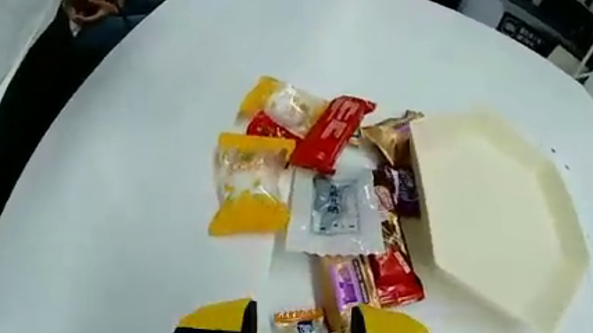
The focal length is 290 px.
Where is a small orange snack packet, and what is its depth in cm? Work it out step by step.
Position in the image: (249, 161)
Endpoints: (217, 183), (279, 189)
Span in the image = √((279 − 217)² + (189 − 183)²) = 62 px
Real span ≈ 4.0 cm
Distance from the camera = focal length × real span ÷ span in the image = 290 × 4.0 ÷ 62 = 18.7 cm
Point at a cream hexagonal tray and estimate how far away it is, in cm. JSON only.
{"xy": [499, 214], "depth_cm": 21.3}
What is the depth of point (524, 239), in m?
0.20
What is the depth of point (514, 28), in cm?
153.8
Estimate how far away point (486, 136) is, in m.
0.26
